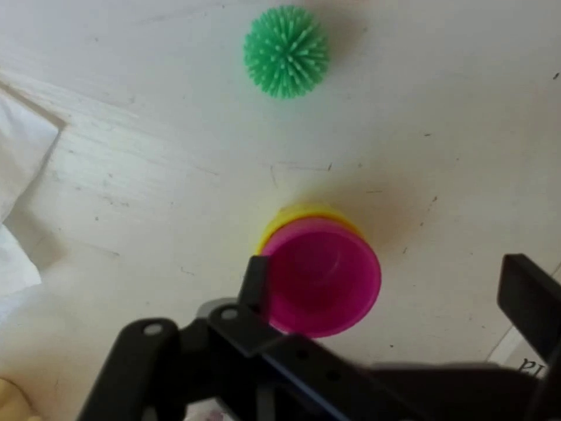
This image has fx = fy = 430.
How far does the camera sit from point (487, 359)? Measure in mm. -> roughly 282 millimetres
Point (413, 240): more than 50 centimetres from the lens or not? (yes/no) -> no
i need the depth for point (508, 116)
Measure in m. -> roughly 0.224 metres
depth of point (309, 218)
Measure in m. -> roughly 0.209 metres
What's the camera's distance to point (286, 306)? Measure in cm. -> roughly 21.2 centimetres
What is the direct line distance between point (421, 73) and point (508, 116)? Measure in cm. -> roughly 5.5 centimetres
